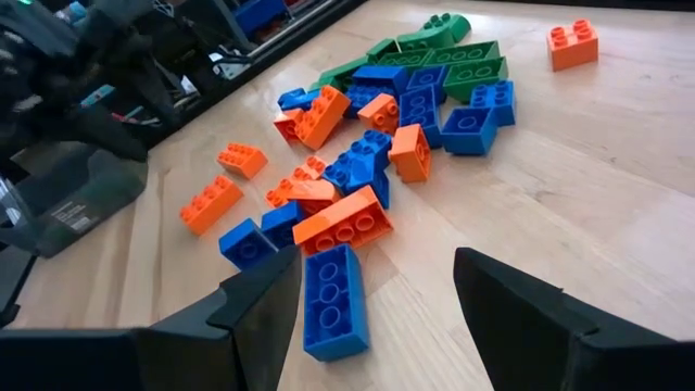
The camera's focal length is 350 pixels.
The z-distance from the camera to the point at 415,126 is two hundred seventy-three millimetres.
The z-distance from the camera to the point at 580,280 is one hundred seventy-seven millimetres.
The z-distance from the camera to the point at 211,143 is five hundred thirty-one millimetres.
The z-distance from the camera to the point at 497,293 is eighty-three millimetres.
